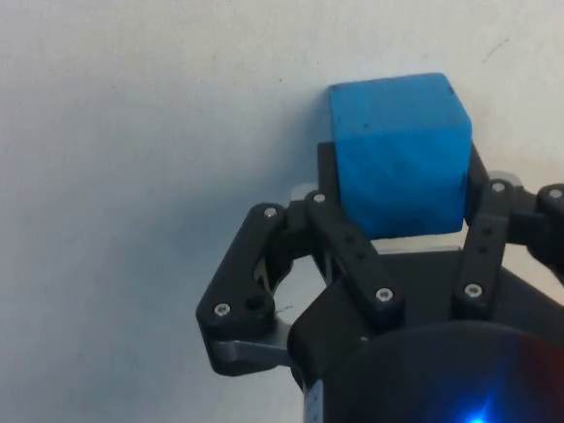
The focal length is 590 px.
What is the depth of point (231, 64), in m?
0.25
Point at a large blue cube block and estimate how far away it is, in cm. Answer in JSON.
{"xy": [402, 129], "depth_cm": 21.0}
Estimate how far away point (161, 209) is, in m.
0.29
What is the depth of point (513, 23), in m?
0.25
